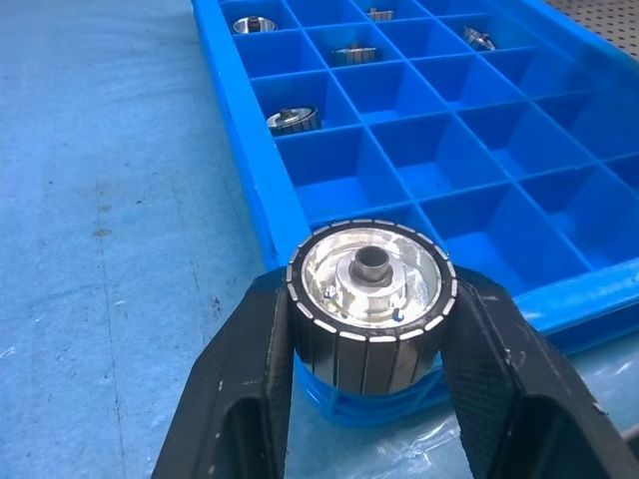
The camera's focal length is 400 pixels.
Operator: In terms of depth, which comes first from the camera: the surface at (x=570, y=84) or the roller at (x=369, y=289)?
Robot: roller at (x=369, y=289)
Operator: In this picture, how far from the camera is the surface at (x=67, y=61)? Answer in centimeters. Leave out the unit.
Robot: 31.0
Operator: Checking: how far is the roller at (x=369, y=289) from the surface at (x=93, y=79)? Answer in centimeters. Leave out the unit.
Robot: 31.0
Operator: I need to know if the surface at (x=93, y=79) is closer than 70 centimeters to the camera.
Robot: yes
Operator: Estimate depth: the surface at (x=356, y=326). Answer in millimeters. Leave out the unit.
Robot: 75
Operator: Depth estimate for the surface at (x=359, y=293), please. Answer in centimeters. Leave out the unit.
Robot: 7.9
